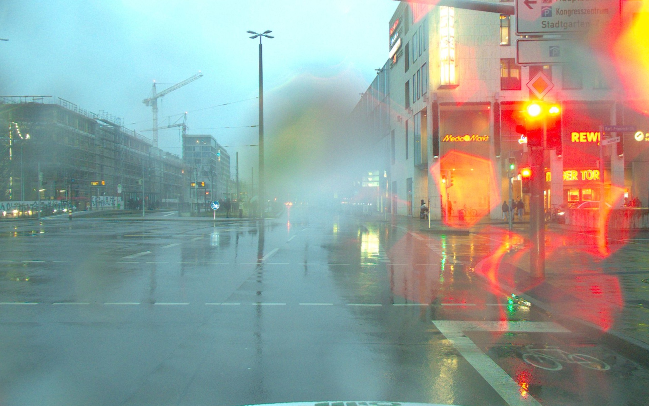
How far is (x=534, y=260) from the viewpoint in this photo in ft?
35.2

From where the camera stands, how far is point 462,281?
159ft

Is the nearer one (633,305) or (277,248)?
(633,305)

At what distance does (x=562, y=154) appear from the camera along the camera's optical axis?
45.3m

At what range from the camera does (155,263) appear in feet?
41.3

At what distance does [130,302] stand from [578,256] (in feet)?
36.9

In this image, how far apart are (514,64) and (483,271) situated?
414 centimetres

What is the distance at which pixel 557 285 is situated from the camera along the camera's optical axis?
33.0 ft

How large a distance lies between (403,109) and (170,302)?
49.7m

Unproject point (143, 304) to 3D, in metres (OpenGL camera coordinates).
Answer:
(-2.67, -1.43, -7.82)

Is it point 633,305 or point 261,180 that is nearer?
point 633,305

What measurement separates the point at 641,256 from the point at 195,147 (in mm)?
37691

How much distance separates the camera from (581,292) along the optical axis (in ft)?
28.8

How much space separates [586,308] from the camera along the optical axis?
25.3ft

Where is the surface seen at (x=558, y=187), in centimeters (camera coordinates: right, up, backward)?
(1901, 98, -4525)

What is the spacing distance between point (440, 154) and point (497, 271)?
3469 centimetres

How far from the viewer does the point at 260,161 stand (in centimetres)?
4554

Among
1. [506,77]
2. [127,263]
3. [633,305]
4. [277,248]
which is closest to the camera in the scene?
[633,305]

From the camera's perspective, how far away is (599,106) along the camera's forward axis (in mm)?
47275

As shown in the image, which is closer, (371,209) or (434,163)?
(434,163)

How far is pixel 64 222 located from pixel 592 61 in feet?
130

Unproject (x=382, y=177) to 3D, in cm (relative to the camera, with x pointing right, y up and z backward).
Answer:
(548, 224, -5675)

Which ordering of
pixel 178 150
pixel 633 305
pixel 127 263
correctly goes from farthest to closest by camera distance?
pixel 178 150 → pixel 127 263 → pixel 633 305
